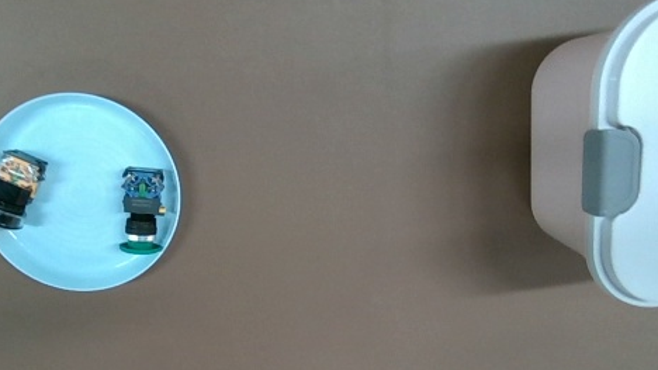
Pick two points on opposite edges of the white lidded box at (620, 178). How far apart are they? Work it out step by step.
True span ≈ 20.8 cm
Edge pixels: (620, 23), (620, 300)
Span in pixels = 300 - 23 = 277 px
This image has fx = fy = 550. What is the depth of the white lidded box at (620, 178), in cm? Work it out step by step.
Depth = focal length × true span / span in pixels = 550 × 20.8 / 277 = 41.3 cm
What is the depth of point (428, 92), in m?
0.520
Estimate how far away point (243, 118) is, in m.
0.511
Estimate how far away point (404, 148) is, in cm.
53.2
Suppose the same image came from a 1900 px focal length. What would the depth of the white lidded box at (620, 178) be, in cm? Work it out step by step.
Depth = focal length × true span / span in pixels = 1900 × 20.8 / 277 = 142.7 cm
